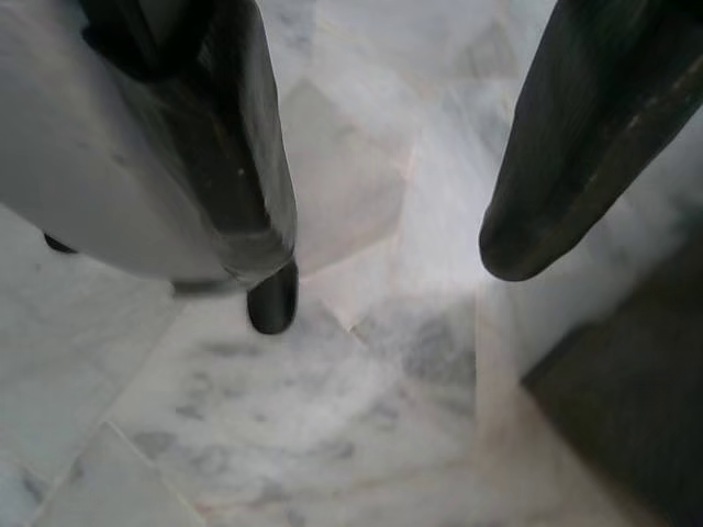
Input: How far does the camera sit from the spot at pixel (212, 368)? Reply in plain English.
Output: The depth is 586 mm.
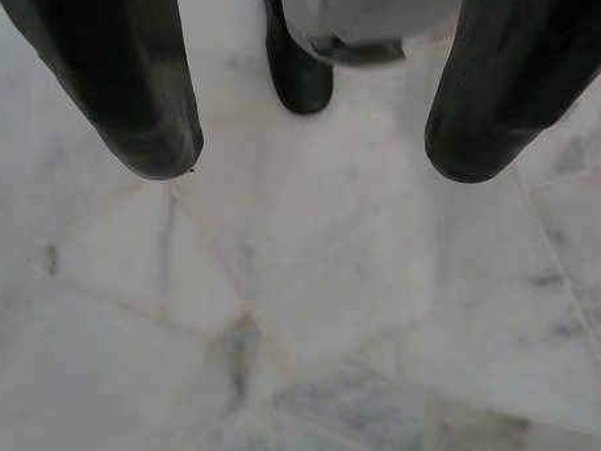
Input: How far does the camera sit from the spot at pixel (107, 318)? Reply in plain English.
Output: The depth is 605 mm.
